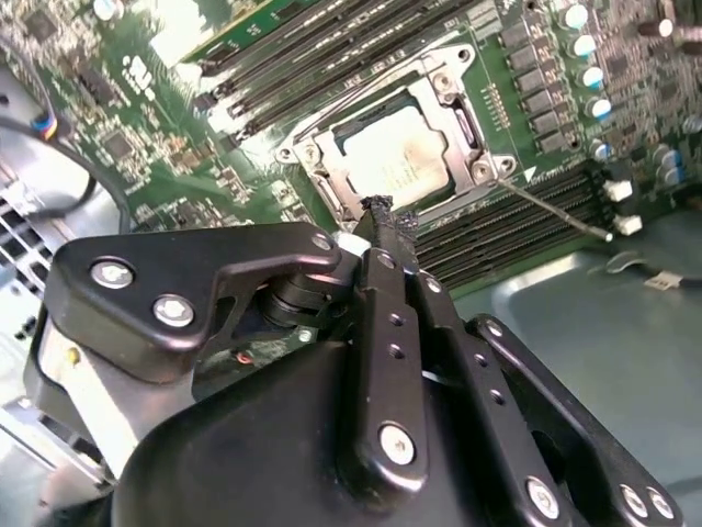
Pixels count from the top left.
camera-to-cpu cover @ [444, 82] distance: 19.2 cm
range to point [467, 496]: 6.8 cm
point [160, 100] z distance from camera: 20.8 cm
range to point [539, 390]: 10.0 cm
point [71, 198] or point [272, 406] farther away: point [71, 198]
point [551, 24] depth: 18.3 cm
camera depth of point [326, 459]: 6.4 cm
